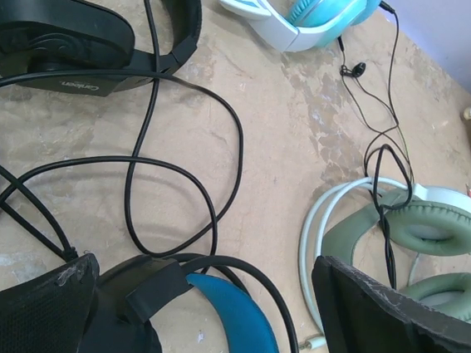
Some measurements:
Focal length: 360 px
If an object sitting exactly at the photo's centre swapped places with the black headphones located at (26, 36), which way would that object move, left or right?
Left

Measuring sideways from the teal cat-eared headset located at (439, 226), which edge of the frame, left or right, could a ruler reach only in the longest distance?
Left

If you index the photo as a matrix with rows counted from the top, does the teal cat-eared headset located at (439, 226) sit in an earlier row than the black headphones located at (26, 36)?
No

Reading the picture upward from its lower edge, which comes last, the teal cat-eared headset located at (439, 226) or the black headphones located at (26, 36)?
The black headphones

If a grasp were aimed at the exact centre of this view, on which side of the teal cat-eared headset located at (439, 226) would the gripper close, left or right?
Left

